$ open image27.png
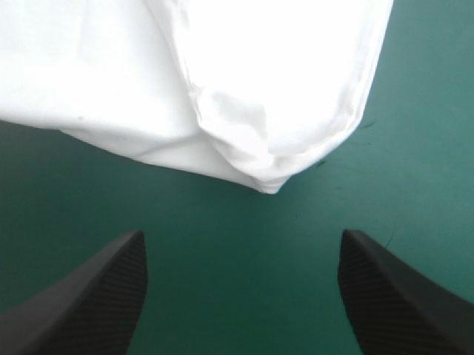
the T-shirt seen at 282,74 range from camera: 19.6cm.
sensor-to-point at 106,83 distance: 19.4cm.
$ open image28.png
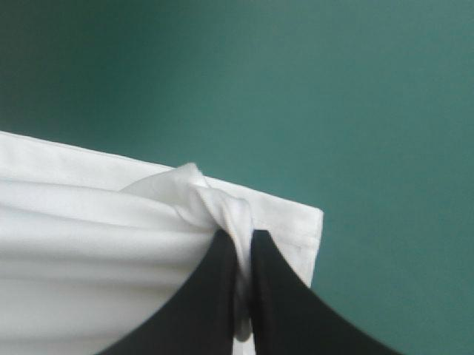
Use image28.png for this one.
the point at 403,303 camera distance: 20.5cm.
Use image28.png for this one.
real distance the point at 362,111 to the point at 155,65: 13.1cm.
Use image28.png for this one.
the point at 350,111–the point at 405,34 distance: 7.4cm.
